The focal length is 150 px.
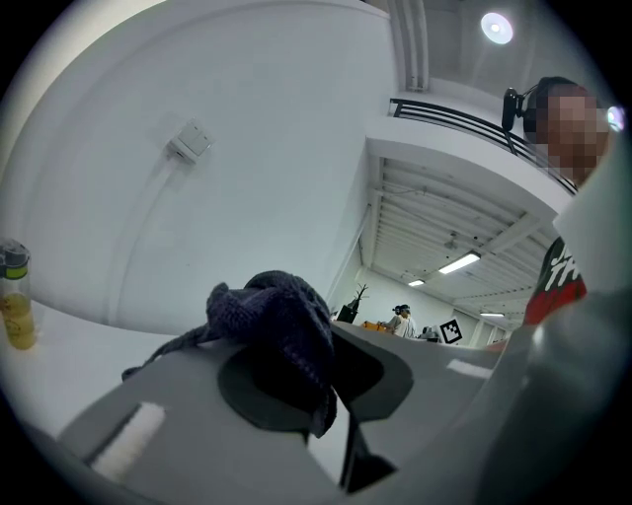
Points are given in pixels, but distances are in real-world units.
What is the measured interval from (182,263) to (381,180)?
2.055 meters

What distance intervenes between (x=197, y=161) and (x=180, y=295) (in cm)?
39.2

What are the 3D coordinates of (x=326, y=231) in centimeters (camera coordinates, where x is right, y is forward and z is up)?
(12.2, 112.3, 13.7)

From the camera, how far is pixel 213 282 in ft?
1.527

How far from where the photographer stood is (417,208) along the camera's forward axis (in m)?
1.862

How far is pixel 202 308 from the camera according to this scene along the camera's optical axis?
0.450m

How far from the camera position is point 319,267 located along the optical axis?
1282mm

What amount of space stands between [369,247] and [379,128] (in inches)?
113.46

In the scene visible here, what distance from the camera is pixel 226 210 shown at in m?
0.424

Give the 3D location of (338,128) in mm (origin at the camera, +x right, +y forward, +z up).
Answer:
(165, 733, 712)

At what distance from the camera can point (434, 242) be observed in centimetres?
223.9

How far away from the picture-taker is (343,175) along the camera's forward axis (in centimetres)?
101.0

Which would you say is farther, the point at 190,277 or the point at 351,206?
the point at 351,206

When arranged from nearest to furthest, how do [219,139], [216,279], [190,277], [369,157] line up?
[219,139] → [190,277] → [216,279] → [369,157]

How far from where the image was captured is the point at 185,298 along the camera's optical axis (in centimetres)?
38.4

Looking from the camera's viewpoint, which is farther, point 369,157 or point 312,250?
point 369,157

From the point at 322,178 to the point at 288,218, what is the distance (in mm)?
332
